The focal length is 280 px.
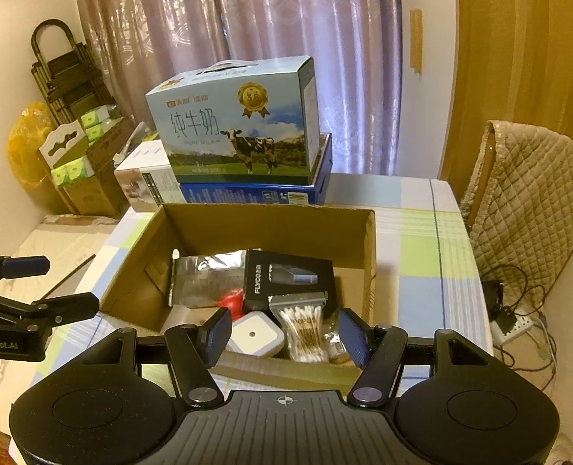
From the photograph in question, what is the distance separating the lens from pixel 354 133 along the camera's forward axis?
1.403 metres

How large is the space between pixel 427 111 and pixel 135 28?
1617mm

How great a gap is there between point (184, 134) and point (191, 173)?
0.282 feet

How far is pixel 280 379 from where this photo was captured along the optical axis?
0.284m

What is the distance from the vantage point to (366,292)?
1.007ft

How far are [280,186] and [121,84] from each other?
1.724m

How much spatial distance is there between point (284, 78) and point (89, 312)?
14.18 inches

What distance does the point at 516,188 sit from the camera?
47.2cm

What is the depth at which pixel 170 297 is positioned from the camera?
438 mm

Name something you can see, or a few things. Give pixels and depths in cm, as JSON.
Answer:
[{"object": "worktop", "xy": [421, 257], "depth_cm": 45.1}]

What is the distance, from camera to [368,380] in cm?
6.1

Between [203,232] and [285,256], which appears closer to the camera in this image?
[285,256]

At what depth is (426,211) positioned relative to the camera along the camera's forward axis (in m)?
0.530

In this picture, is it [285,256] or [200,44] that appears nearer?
[285,256]

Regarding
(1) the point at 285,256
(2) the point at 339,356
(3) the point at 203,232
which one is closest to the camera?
(2) the point at 339,356

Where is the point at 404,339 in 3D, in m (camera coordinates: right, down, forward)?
(0.039, 0.035, 0.082)

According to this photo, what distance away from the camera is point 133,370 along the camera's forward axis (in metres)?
0.059

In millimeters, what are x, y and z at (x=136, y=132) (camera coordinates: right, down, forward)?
(-689, -472, 1113)
